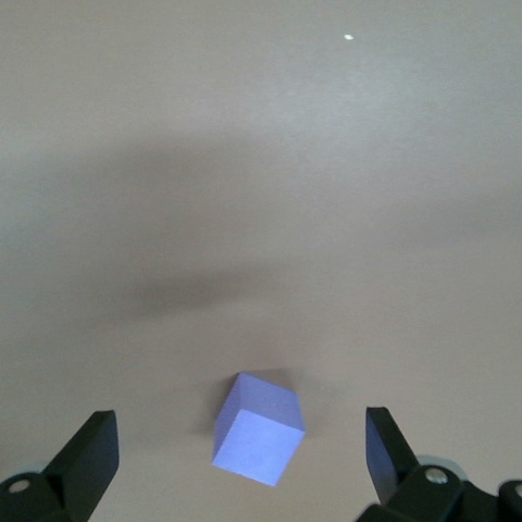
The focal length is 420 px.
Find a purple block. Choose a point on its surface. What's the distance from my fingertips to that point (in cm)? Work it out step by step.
Where the fingertips would meet: at (242, 415), depth ≈ 16.4 cm
Purple block: at (259, 427), depth ≈ 34.7 cm
Forward = object depth - fingertip depth = 34.7 - 16.4 = 18.3 cm
Right of the fingertips ≈ 0.2 cm
Down from the fingertips ≈ 7.7 cm
Total distance = √(forward² + right² + down²) = √(18.3² + 0.2² + 7.7²) = 19.9 cm
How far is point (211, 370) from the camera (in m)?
0.394
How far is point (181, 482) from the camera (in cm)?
42.8
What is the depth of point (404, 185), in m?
0.356
